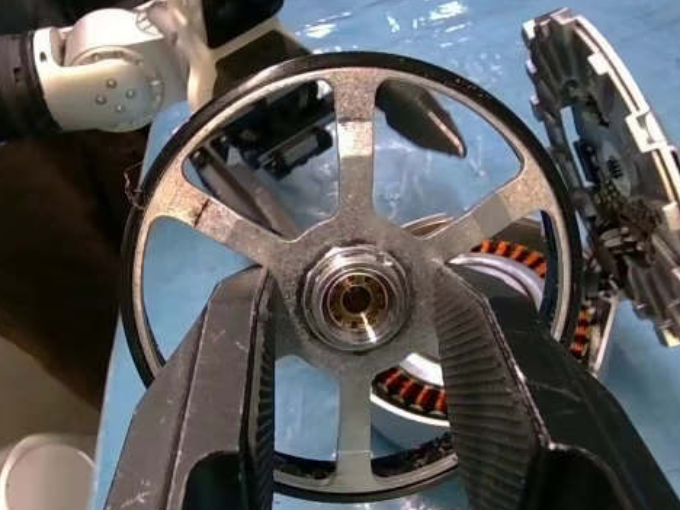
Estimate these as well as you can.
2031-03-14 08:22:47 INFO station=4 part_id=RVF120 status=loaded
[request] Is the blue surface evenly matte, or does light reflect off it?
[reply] Light reflects off the blue surface, leaving shiny bright patches, especially near the top.
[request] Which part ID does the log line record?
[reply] The log line records the part ID RVF120.
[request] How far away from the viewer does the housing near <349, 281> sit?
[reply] The housing near <349, 281> sits about 98 mm away.
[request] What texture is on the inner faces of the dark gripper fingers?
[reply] The inner faces of the fingers are covered in ridges.
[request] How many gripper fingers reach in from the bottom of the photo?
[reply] Two gripper fingers reach in from the bottom.
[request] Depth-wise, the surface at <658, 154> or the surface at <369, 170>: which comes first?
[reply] Closer: the surface at <369, 170>
